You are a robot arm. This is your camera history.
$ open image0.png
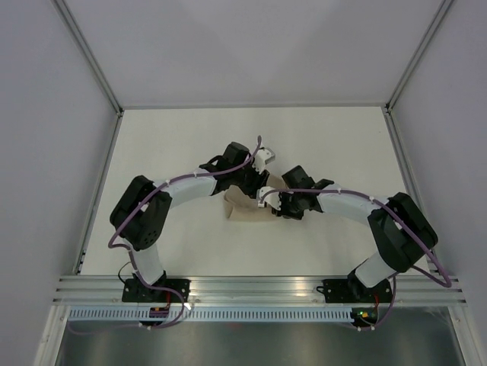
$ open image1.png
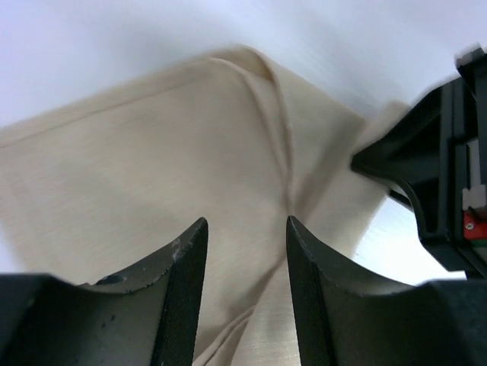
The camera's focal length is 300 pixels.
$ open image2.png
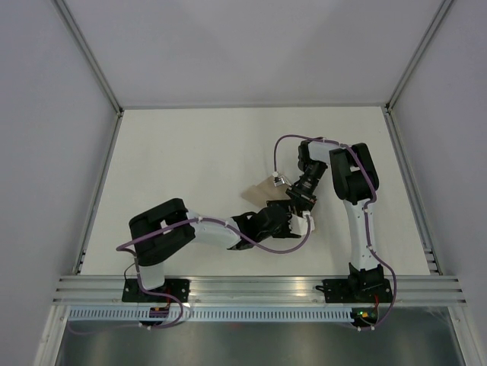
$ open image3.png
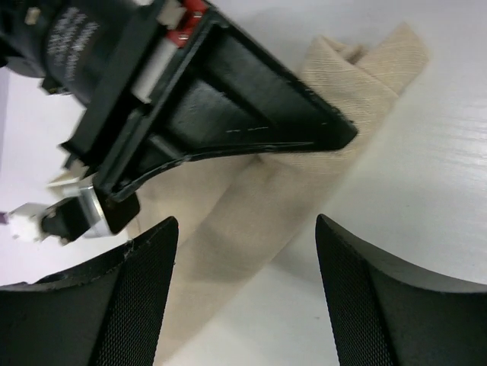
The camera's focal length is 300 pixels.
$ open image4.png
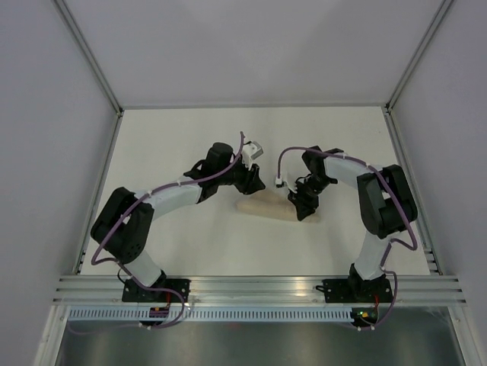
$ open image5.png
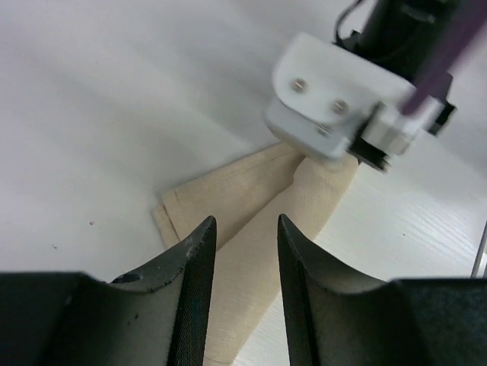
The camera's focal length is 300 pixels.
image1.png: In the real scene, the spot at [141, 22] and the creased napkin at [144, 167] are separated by 3.7 inches, point to point.
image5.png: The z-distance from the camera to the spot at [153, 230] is 9.4 inches.
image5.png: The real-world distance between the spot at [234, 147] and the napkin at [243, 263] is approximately 4.0 inches.
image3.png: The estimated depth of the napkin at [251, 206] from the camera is 7.0 inches.
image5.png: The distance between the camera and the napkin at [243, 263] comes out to 9.2 inches.
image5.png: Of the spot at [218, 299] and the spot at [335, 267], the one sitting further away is the spot at [218, 299].
